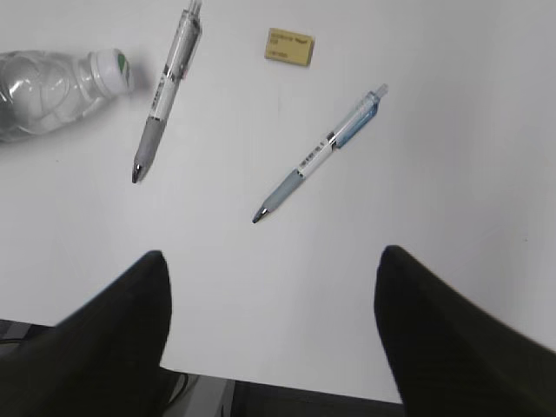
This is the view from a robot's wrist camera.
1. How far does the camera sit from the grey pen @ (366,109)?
12.6 inches.
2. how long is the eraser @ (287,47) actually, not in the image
1.3 inches.
